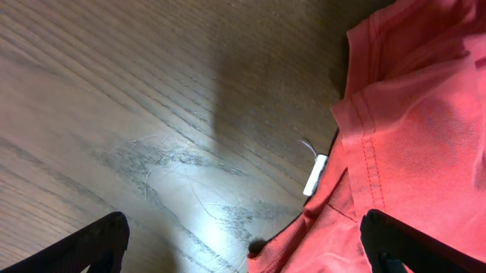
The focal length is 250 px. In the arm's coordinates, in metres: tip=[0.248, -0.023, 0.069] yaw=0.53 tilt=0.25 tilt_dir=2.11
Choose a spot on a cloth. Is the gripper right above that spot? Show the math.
Cloth: at (405, 170)
Where the gripper would land: (244, 161)
Error right in the picture ≈ 0.098 m
Error up in the picture ≈ 0.004 m
Picture right, in the arm's axes = (cos(yaw), sin(yaw)) = (cos(0.53), sin(0.53)) = (0.863, 0.506)
Picture up, in the arm's axes = (-sin(yaw), cos(yaw)) = (-0.506, 0.863)
Move = error right × picture right + error up × picture up = 0.098 × (0.863, 0.506) + 0.004 × (-0.506, 0.863) = (0.083, 0.053) m
Target = tip + move = (0.248, -0.023) + (0.083, 0.053) = (0.331, 0.030) m
Distance to move = √(0.083² + 0.053²) = 0.098 m
Lined up (within 0.02 m)? 0.098 ≥ 0.02, so no
